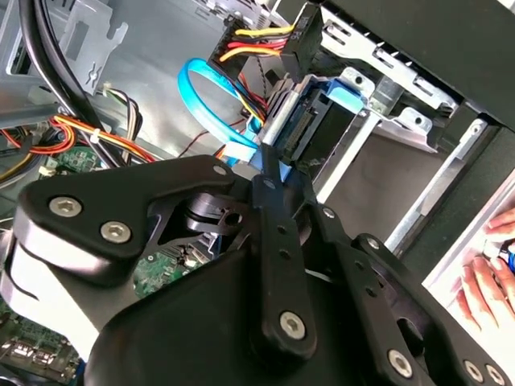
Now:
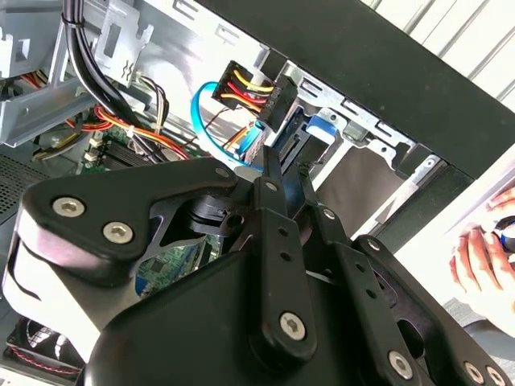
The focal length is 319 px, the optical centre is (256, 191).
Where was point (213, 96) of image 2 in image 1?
[210, 61]
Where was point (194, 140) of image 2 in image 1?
hidden
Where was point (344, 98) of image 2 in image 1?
[377, 46]
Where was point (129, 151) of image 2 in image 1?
hidden
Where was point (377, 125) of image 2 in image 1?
[415, 82]
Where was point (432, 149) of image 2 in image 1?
[481, 109]
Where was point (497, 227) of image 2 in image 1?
[502, 250]
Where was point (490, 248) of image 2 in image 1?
[500, 275]
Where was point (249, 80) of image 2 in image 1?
[258, 31]
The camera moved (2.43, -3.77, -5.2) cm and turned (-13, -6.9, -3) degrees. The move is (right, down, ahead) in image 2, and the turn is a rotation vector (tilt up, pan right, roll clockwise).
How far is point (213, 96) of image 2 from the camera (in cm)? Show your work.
In image 1: (210, 61)
Lens distortion: small
Without the rotation = (210, 61) rotated by (13, 6.9, 3) degrees = (255, -34)
Shift in y = -34 - 96 = -130 px
Pixels from centre = -34 - 191 = -225 px
Depth = (focal length · move down - pixels from centre · move ahead) / shift = (319 · (-3.77) - (-225) · (-5.2)) / (-130) = (-1202.63 - 1170) / (-130) = -2372.63 / (-130) = 18.3 cm
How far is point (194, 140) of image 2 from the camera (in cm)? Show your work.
In image 1: hidden, so can't triangulate
Depth by eye ≈ 35.7 cm
